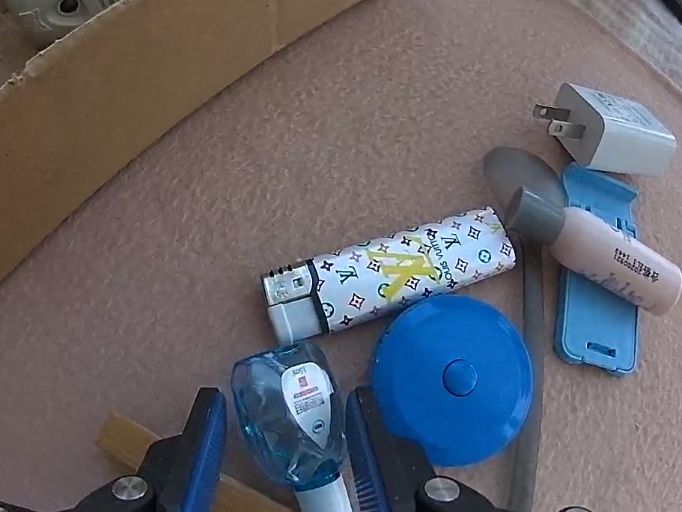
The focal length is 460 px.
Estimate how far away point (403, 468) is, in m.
0.083
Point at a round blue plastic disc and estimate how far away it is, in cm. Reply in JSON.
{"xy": [455, 387], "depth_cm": 11.9}
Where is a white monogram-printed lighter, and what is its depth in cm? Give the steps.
Location: (403, 271)
Endpoints: (379, 238), (399, 307)
Span in pixels = sqrt((399 - 379)^2 + (307 - 238)^2) = 72 px
Actual span ≈ 2.2 cm
Distance = focal length * actual span / span in pixels = 460 * 2.2 / 72 = 14.1 cm
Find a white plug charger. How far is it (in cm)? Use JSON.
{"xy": [612, 129], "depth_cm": 13.1}
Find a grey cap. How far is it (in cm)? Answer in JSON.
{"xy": [537, 217], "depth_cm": 12.9}
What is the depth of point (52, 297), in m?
0.142
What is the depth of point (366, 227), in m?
0.150
